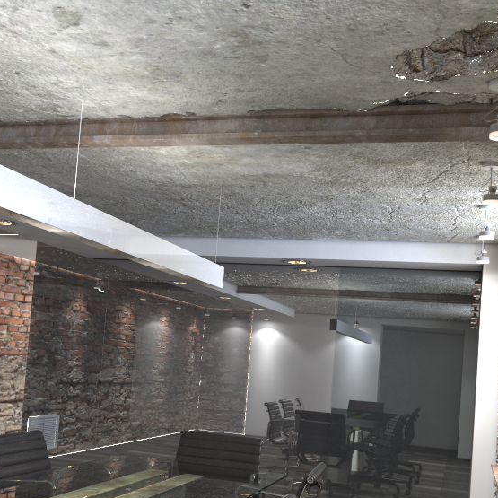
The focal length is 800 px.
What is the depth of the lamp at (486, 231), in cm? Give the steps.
Endpoints: (488, 205), (486, 241)
Physical size ≈ 18.5 cm
Size in the image = sqrt((488 - 486)^2 + (241 - 205)^2) = 36 px
Depth = focal length * physical size / size in the image = 800 * 18.5 / 36 = 411.1 cm
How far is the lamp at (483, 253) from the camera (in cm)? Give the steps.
Endpoints: (480, 235), (480, 264)
Physical size ≈ 18.0 cm
Size in the image = 264 - 235 = 29 px
Depth = focal length * physical size / size in the image = 800 * 18.0 / 29 = 496.6 cm
